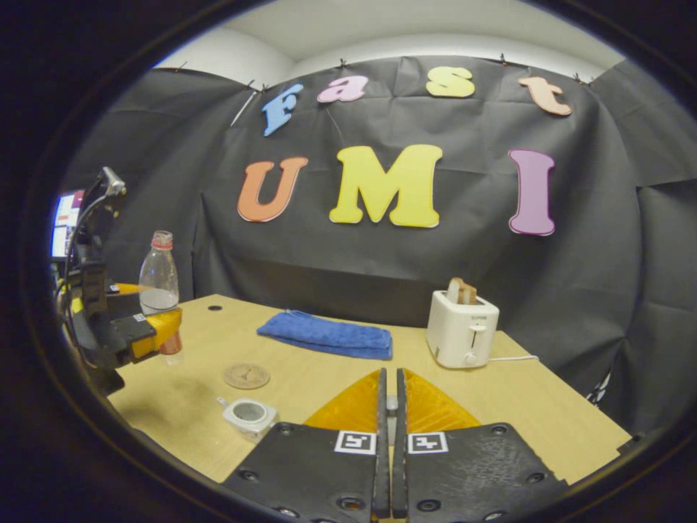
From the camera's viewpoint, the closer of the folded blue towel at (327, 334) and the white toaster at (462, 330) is the white toaster.
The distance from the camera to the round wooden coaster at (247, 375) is 37 cm.
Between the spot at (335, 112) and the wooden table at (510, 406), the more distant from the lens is the spot at (335, 112).
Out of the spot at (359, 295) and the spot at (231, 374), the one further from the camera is the spot at (359, 295).
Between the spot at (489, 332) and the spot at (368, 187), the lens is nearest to the spot at (489, 332).
